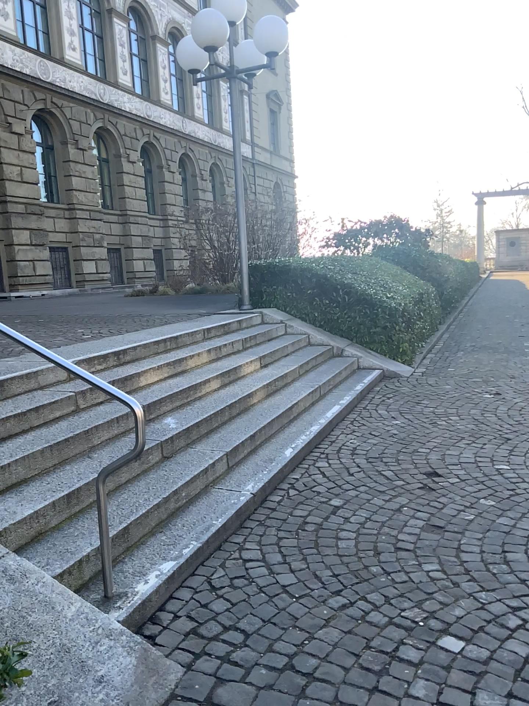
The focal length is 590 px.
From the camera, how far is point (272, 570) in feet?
9.58

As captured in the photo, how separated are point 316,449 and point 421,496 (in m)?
1.09

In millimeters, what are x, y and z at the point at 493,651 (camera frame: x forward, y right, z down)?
(2250, 883, 1173)

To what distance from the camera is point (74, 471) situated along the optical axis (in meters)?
3.30

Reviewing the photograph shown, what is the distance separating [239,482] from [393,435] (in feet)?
5.59

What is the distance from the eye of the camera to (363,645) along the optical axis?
2328mm

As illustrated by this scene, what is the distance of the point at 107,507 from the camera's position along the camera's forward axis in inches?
124

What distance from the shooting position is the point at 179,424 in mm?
4273

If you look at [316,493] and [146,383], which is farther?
[146,383]

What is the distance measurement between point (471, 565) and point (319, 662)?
3.38ft

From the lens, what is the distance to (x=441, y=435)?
491cm

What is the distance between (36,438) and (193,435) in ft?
3.84

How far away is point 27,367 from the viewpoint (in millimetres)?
4328

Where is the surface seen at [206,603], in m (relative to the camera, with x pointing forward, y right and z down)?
(2.64, -0.26, 1.17)

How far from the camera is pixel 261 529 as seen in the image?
3355 millimetres

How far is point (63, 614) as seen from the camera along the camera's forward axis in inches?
90.4

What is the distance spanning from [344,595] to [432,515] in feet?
3.37

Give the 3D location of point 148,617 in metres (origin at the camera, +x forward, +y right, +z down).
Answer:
(2.53, -0.49, 1.18)

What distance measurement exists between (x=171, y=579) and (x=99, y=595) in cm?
35
